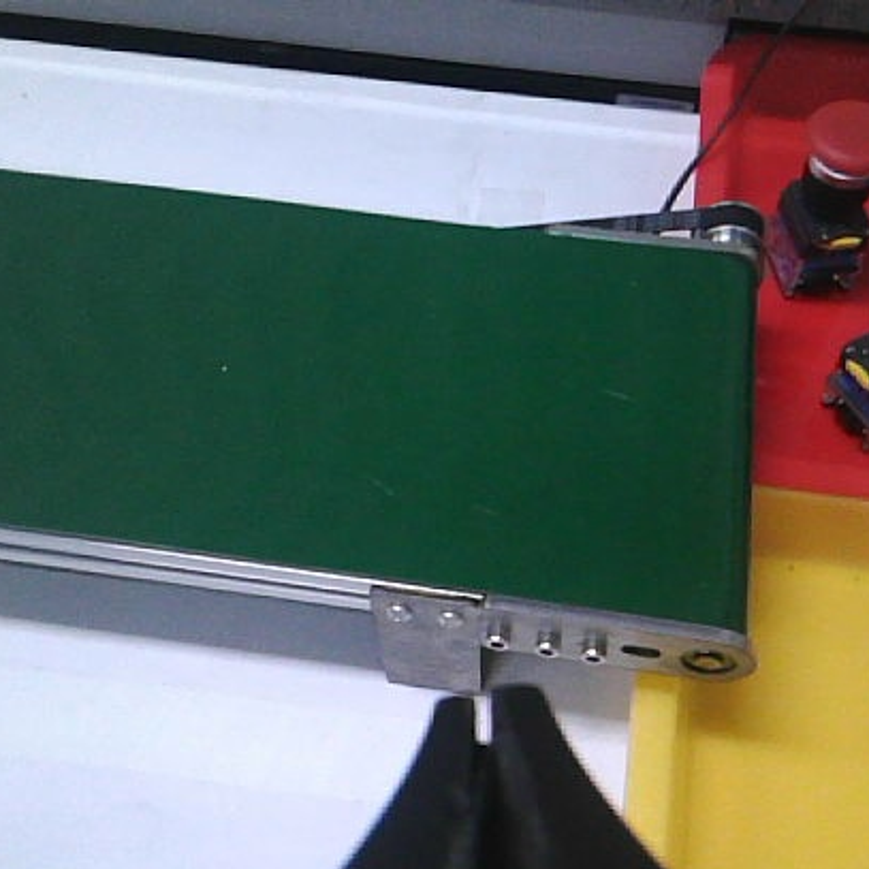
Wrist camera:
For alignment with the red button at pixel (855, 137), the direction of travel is right.
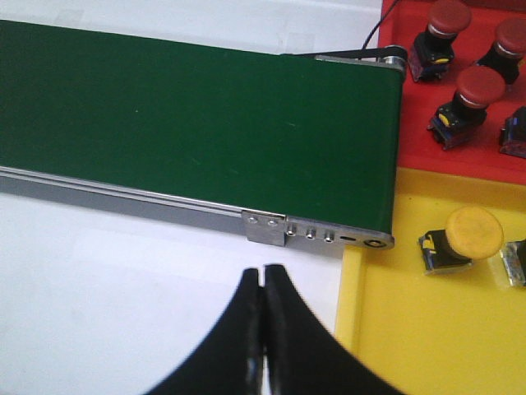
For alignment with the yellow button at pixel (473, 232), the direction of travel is right.
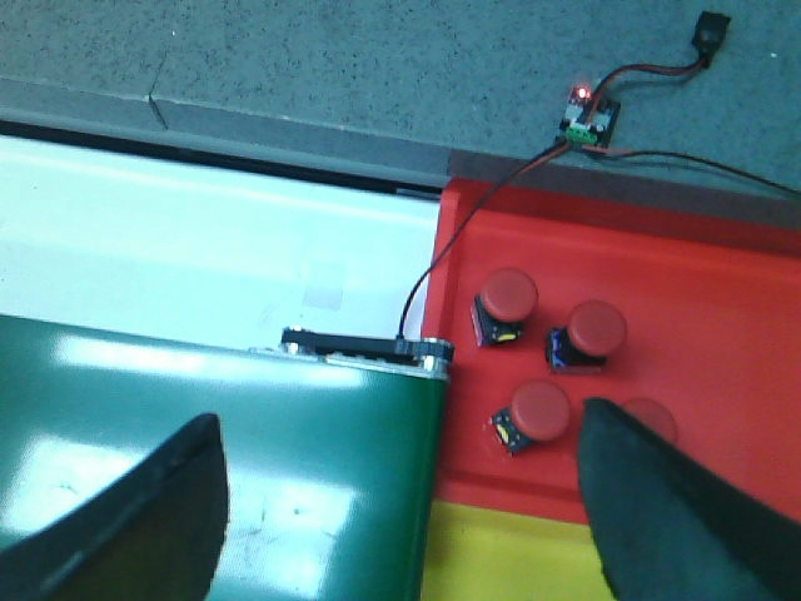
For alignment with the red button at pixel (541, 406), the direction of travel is right.
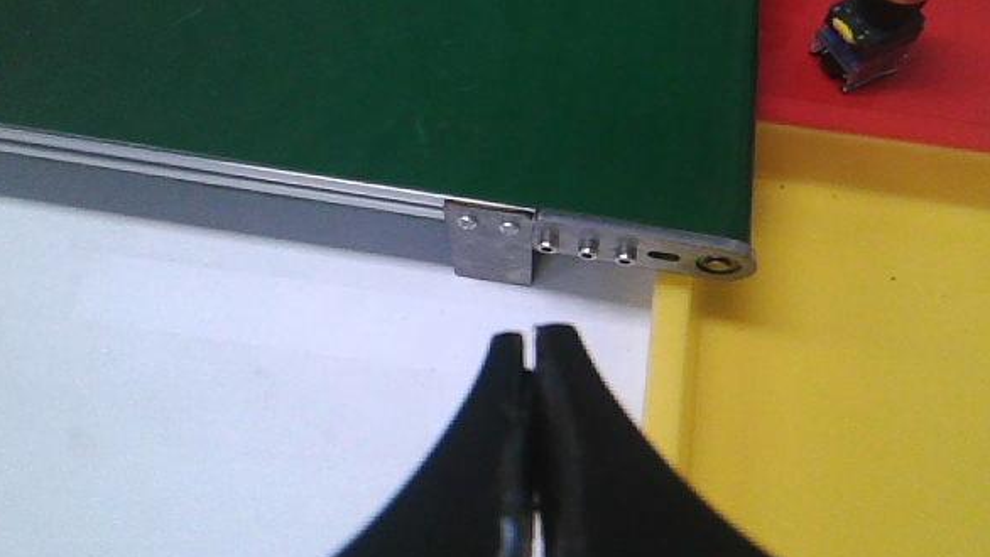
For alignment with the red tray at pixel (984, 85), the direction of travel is right.
